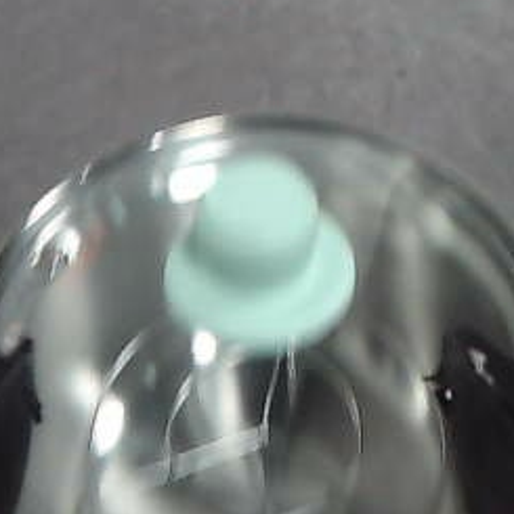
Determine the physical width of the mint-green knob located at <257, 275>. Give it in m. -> 0.044 m
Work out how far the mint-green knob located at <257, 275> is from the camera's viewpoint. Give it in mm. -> 234 mm
